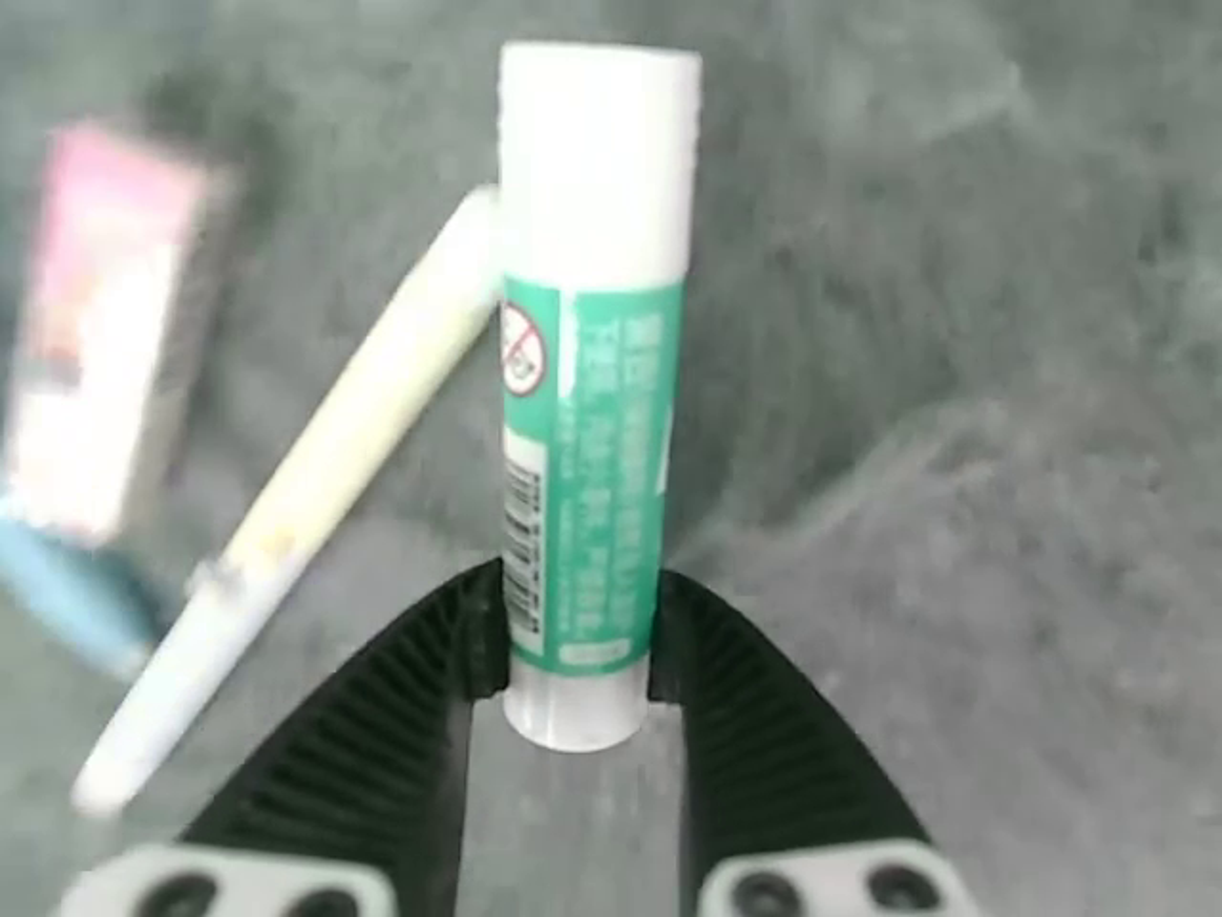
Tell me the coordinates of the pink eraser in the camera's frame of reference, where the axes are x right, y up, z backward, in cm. -6.9, 1.7, -11.4
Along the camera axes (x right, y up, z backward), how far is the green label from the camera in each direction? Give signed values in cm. -0.4, 1.1, -9.5
